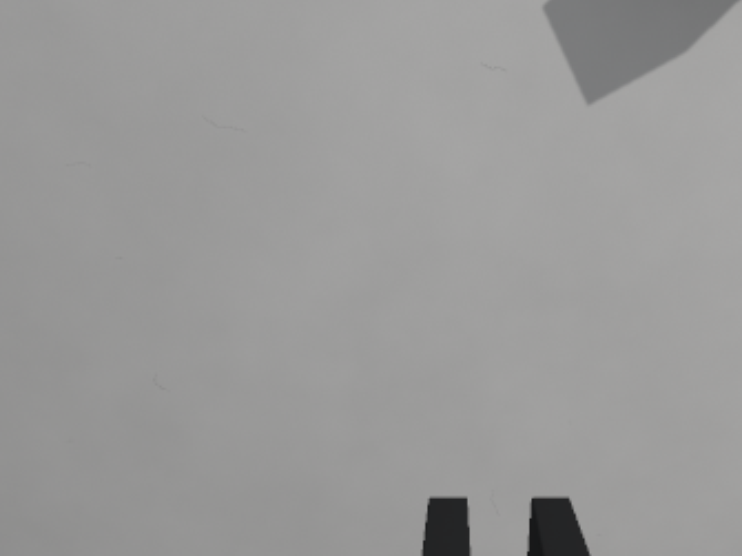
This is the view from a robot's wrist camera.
Query: How far forward is the surface at column 448, row 34, measured from the fingertips along where the gripper points, in centimetres?
Result: 15.0
Query: Aligning with the surface at column 448, row 34. Lateral correction? Vertical correction, in centimetres? Positive means right and up.
Result: (-0.6, 7.5)
Query: Should the jaws be shifted right to match up with the surface at column 131, row 510? Write 1 for yes and 0 for no.
Result: 0
Query: 6 centimeters forward along the gripper axis — would that still leave it short of the surface at column 131, row 510? Write 1 for yes and 0 for no.
Result: 1
